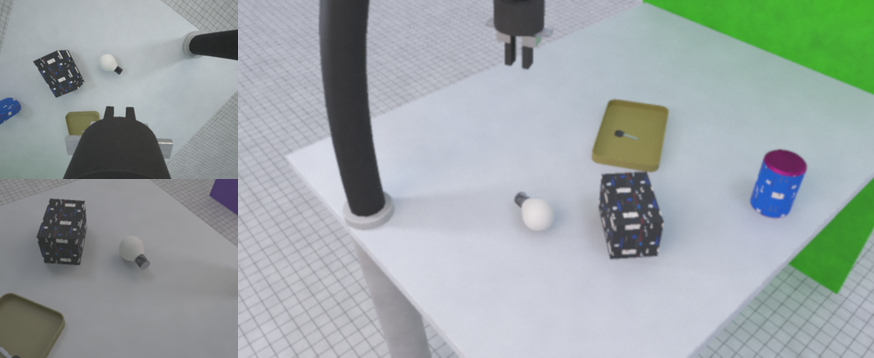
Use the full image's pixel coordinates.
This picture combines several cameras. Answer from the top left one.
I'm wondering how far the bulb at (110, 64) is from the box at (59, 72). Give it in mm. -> They're about 157 mm apart.
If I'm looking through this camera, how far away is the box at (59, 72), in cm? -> It's about 37.0 cm away.
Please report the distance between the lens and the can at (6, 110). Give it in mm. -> Looks like 435 mm.
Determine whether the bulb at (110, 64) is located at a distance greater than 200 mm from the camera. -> Yes.
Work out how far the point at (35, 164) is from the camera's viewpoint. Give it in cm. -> Maybe 61.3 cm.
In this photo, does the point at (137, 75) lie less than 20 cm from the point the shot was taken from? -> No.
